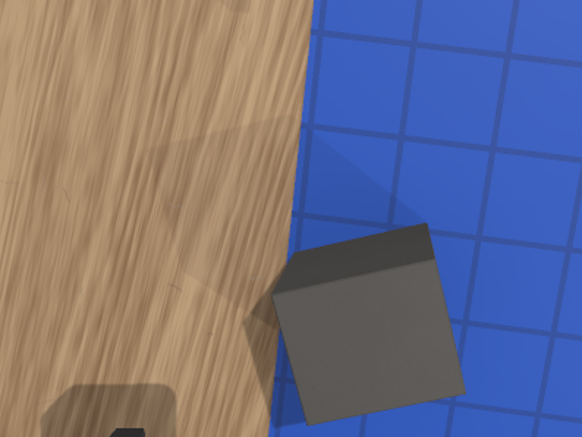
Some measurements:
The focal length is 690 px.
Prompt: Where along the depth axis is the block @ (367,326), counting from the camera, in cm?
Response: 18.6

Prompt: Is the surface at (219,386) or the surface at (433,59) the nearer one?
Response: surface at (433,59)

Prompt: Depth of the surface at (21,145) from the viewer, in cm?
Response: 23.8

